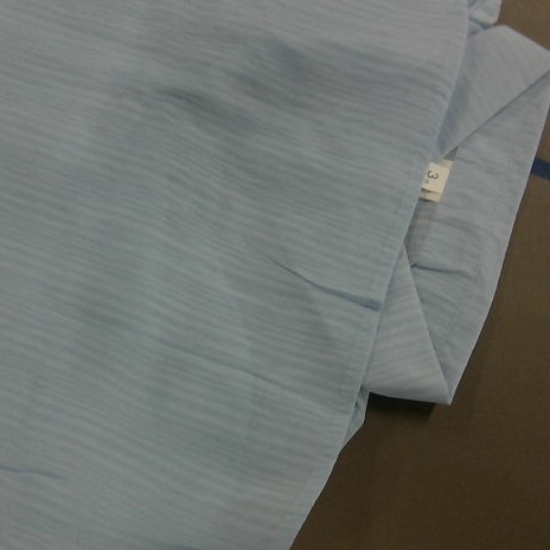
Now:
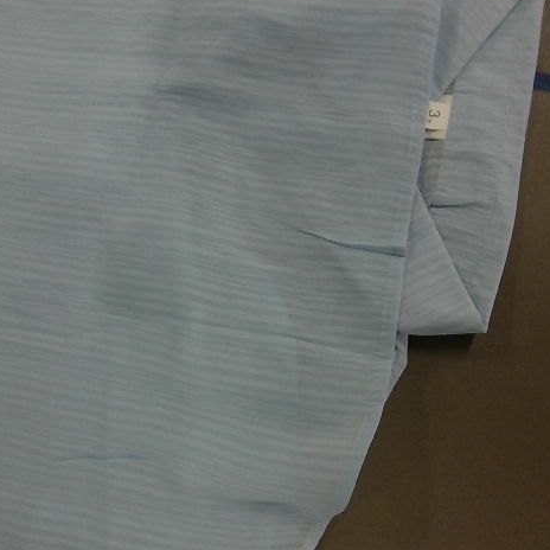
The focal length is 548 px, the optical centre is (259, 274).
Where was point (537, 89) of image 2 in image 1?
[534, 173]
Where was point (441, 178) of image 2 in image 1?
[429, 240]
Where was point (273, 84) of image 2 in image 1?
[278, 110]
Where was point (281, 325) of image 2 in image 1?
[240, 358]
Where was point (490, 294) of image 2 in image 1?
[459, 366]
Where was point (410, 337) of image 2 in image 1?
[371, 395]
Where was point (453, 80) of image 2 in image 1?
[456, 146]
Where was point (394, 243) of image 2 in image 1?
[371, 295]
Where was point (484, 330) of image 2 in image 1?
[448, 401]
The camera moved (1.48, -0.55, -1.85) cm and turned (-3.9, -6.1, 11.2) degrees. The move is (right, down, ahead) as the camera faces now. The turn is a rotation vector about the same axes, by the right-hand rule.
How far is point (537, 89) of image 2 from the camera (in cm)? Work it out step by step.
Match in image 1: (534, 173)
Lens distortion: small
Without the rotation = (534, 173) rotated by (3.9, 6.1, -11.2) degrees = (586, 65)
Parallax in x = 586 - 537 = 49 px
Pixels from centre = 586 - 259 = 327 px
Depth = (focal length * move right - pixels from centre * move ahead) / parallax = (548 * 1.48 - 327 * (-1.85)) / 49 = (811.04 - (-604.95)) / 49 = 1415.99 / 49 = 28.9 cm
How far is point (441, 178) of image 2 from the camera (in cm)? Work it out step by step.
Match in image 1: (429, 240)
Lens distortion: small
Without the rotation = (429, 240) rotated by (3.9, 6.1, -11.2) degrees = (483, 161)
Parallax in x = 483 - 441 = 42 px
Pixels from centre = 483 - 259 = 224 px
Depth = (focal length * move right - pixels from centre * move ahead) / parallax = (548 * 1.48 - 224 * (-1.85)) / 42 = (811.04 - (-414.4)) / 42 = 1225.44 / 42 = 29.2 cm
